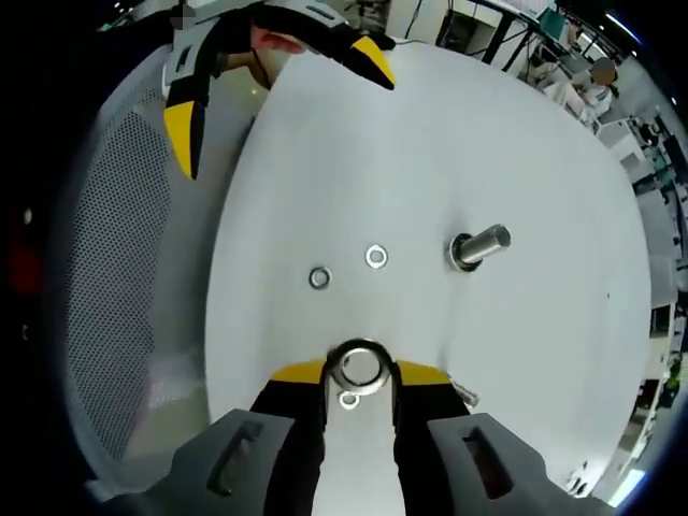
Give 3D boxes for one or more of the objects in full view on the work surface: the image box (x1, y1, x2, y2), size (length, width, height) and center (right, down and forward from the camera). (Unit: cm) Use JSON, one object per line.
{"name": "metal bolt", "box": [448, 225, 511, 271], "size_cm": [3.1, 2.5, 6.7], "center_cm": [10.2, -0.9, 16.2]}

